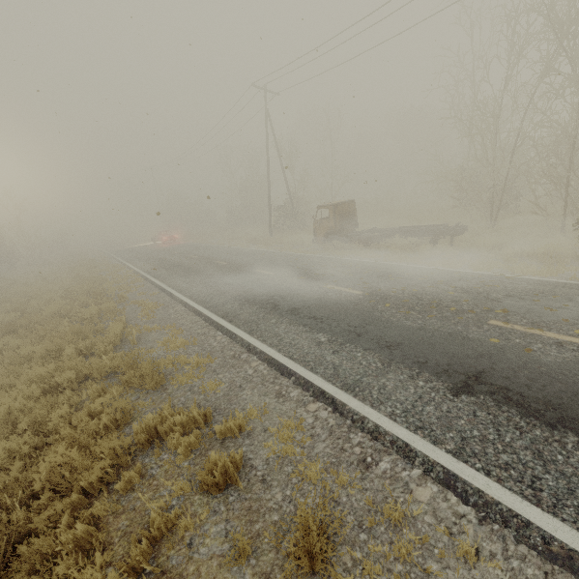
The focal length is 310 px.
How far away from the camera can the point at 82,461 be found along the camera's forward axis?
4228mm

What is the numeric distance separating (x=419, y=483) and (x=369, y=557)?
993mm

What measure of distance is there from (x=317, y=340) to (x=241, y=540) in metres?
4.25

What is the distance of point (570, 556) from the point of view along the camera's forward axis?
8.40ft

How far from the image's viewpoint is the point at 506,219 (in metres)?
17.8

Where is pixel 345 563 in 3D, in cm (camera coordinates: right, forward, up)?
(53, 286, -257)

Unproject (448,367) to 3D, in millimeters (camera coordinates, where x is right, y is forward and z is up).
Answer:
(2639, 5095, -1299)

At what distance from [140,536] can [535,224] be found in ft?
65.2

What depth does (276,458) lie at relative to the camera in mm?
4148

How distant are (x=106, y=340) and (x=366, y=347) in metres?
7.15

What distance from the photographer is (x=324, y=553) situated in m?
2.86

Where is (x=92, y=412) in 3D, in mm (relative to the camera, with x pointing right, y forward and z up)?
(-3552, 5537, -2214)

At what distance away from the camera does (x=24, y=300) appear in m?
16.0

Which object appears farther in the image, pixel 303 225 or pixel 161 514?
pixel 303 225

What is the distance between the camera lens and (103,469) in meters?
4.45

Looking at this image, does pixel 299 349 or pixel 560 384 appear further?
pixel 299 349

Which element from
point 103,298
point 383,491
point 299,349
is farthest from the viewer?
point 103,298

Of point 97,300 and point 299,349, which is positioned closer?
point 299,349

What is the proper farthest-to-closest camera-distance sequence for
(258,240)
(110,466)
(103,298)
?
1. (258,240)
2. (103,298)
3. (110,466)

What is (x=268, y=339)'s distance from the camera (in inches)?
289

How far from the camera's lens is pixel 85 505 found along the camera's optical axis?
3.99 m
